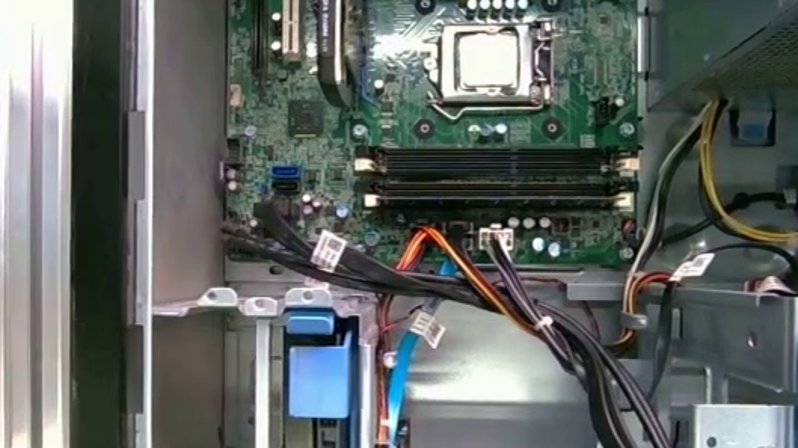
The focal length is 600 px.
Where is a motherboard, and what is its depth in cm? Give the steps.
Pixel: (435, 67)
Edge pixels: (230, 77), (637, 84)
Size in pixels = sqrt((637 - 230)^2 + (84 - 77)^2) = 407 px
Physical size ≈ 24.2 cm
Depth = focal length * physical size / size in pixels = 600 * 24.2 / 407 = 35.7 cm
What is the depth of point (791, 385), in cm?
20.6
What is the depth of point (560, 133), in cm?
35.0
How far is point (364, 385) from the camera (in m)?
0.229
